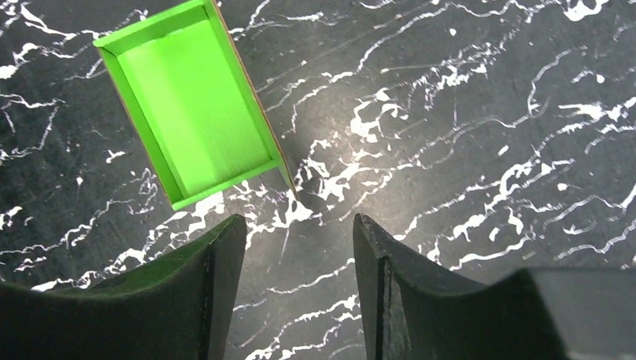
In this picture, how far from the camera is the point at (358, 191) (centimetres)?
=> 27.5 centimetres
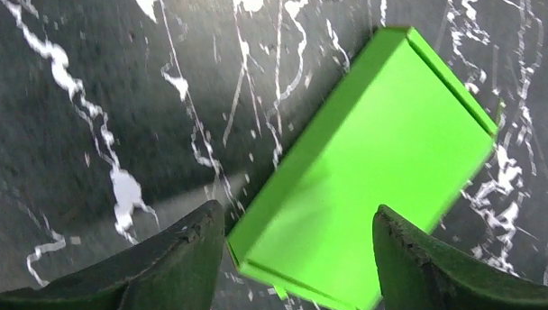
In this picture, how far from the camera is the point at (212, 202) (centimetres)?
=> 13.8 centimetres
